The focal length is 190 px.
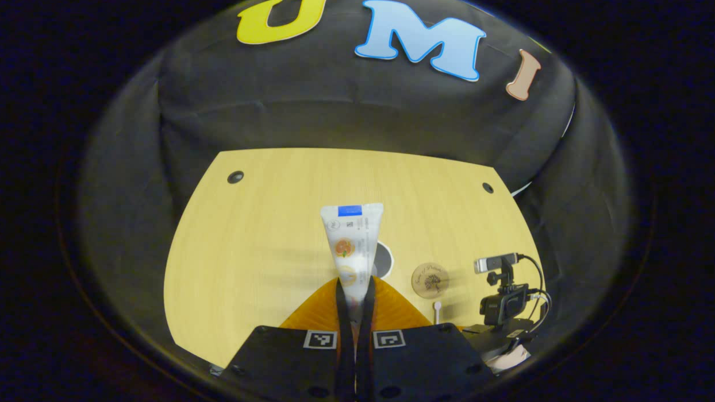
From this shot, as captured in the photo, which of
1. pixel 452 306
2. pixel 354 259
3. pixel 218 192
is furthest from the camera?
pixel 218 192

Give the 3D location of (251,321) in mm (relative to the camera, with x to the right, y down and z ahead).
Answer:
(-209, 270, 242)

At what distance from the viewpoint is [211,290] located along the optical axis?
259 mm

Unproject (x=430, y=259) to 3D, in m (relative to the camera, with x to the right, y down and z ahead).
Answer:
(0.173, 0.158, 0.392)

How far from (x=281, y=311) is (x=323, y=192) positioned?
0.35m

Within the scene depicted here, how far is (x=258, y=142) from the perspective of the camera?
57.8 cm

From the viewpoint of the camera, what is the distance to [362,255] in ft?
0.35

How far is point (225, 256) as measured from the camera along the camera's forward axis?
32.5 cm

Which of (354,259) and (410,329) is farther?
(354,259)

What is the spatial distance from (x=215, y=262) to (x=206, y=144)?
570 mm

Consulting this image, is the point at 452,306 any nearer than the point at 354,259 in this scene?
No

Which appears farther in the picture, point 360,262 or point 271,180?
point 271,180

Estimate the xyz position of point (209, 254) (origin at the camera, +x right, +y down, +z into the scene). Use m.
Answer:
(-0.355, 0.143, 0.317)

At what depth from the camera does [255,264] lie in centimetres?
33.1

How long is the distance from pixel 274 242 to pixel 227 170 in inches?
14.02

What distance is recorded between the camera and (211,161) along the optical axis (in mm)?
603

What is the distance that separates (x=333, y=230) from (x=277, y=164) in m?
0.53

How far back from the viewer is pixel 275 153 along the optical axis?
1.912 feet

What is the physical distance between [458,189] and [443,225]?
19.5 centimetres

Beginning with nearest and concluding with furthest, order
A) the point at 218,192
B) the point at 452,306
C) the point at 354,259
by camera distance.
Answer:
the point at 354,259, the point at 452,306, the point at 218,192

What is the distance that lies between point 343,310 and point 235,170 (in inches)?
23.79

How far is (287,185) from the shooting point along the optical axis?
49.2cm

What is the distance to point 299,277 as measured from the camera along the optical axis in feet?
1.09
